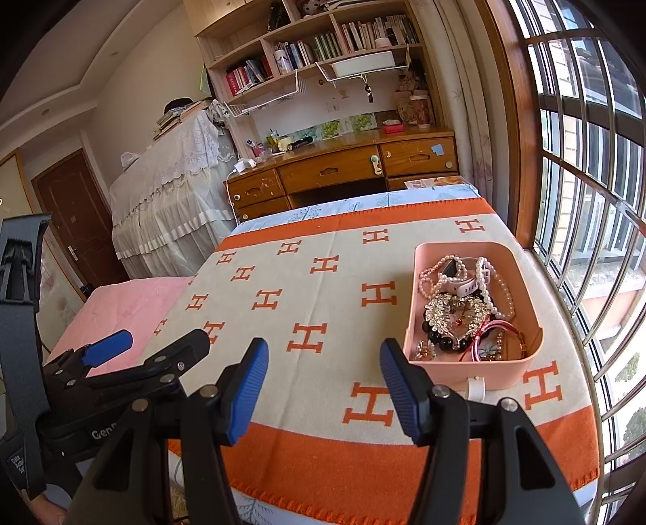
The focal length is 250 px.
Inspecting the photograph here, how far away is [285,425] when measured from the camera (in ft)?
0.70

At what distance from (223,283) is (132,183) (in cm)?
185.7

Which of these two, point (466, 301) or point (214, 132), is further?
point (214, 132)

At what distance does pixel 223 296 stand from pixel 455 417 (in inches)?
17.11

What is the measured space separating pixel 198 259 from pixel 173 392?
164.1cm

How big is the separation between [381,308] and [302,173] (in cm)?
98.3

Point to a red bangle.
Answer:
(493,329)

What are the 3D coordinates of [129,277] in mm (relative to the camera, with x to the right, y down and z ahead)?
(-2122, -11, 2085)

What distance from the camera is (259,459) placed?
7.37 inches

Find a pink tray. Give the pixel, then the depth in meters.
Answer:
[520, 369], 0.144 meters

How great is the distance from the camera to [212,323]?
14.87 inches

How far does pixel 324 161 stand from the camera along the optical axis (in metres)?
1.04

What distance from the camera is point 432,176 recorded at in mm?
946

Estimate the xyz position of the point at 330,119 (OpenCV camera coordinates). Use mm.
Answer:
(40, -1020, 1347)

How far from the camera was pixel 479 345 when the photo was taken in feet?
0.67

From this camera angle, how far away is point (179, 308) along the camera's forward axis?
17.65 inches

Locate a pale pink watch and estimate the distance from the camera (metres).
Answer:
(464, 282), 0.243 metres

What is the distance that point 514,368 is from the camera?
0.475 ft

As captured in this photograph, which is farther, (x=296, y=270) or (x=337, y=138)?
(x=337, y=138)

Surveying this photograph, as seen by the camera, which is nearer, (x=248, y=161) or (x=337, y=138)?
(x=248, y=161)
